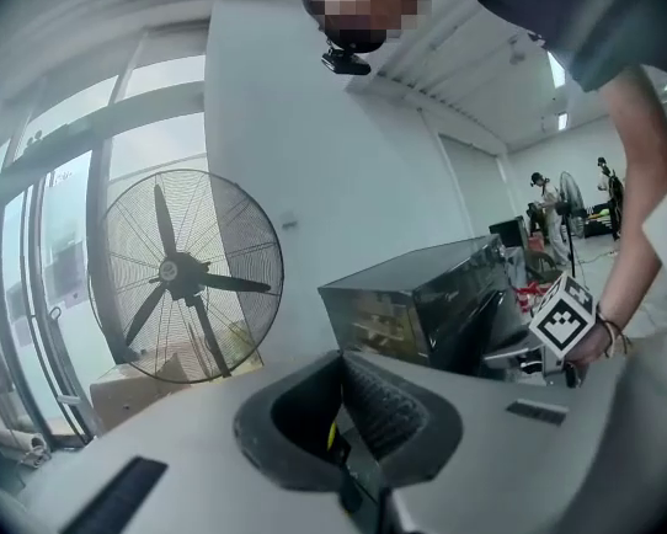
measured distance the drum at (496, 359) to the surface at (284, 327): not in the image
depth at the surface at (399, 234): 139 cm
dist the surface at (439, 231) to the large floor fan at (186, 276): 191 cm
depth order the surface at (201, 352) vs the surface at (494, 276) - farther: the surface at (201, 352)
